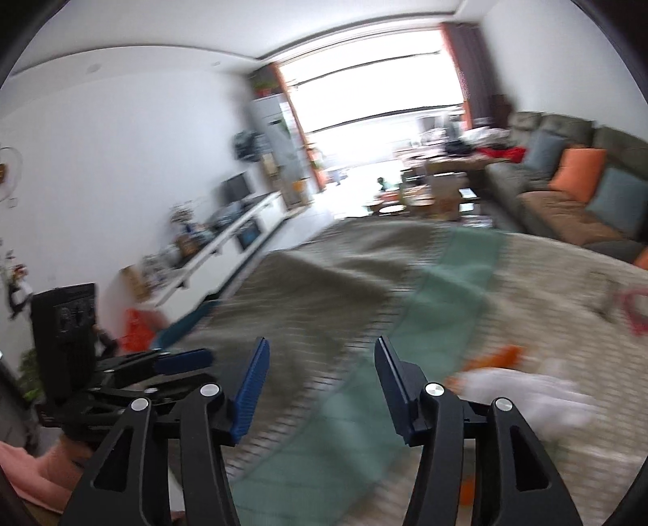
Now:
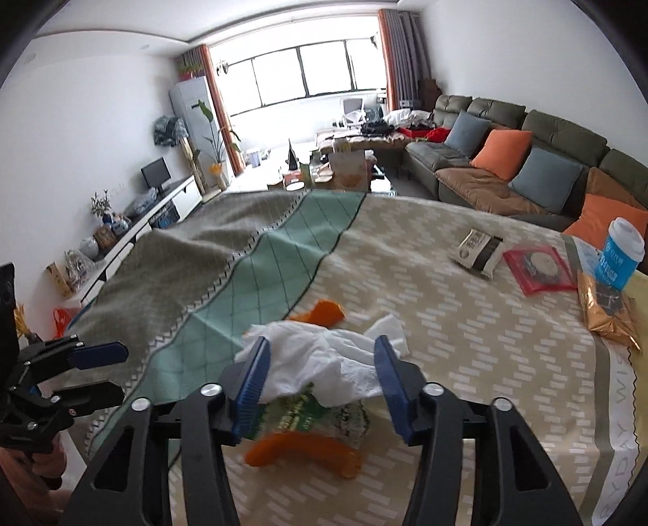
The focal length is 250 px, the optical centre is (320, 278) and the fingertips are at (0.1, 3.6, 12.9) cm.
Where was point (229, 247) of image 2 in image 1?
[382, 280]
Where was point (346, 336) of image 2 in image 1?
[544, 378]
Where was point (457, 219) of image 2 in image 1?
[583, 262]
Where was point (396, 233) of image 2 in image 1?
[541, 276]
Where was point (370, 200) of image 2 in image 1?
[512, 240]
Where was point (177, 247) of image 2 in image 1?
[316, 273]
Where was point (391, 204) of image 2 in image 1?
[531, 246]
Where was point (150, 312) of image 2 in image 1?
[298, 347]
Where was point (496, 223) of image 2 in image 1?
[609, 266]
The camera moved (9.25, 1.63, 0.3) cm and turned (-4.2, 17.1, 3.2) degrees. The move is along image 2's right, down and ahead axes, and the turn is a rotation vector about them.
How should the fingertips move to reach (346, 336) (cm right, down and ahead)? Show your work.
In image 1: (544, 378)
Lens distortion: too large to triangulate
Estimated depth ≈ 13.1 cm
Right of the camera = (x − centre x) × depth ÷ focal length = (346 − 320) × 13.1 ÷ 250 = 1.4 cm
Down from the camera = (y − centre y) × depth ÷ focal length = (336 − 278) × 13.1 ÷ 250 = 3.0 cm
Offset = (right, down, depth) − fingertips = (1.4, 3.0, 13.1) − (0.1, 3.6, 12.9) = (1.3, -0.6, 0.2) cm
Would the fingertips close on that exact spot? yes
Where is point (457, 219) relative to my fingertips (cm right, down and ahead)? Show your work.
In image 1: (583, 262)
Lens distortion: too large to triangulate
Estimated depth ≈ 24.4 cm
Right of the camera ≈ 15.5 cm
Down from the camera ≈ -6.7 cm
Offset = (right, down, depth) − fingertips = (15.5, -6.7, 24.4) − (0.1, 3.6, 12.9) = (15.4, -10.3, 11.5) cm
Would the fingertips close on that exact spot? no
